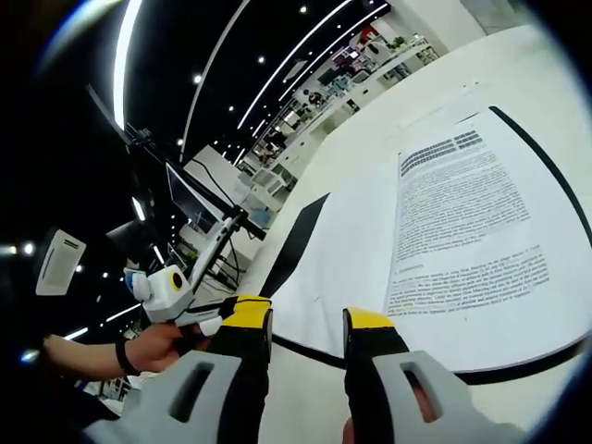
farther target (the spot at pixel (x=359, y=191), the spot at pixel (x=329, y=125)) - The spot at pixel (x=329, y=125).
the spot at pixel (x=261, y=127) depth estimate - 16.7 feet.
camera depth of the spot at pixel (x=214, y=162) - 14.3 feet.
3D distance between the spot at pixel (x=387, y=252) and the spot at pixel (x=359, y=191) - 0.5 feet.
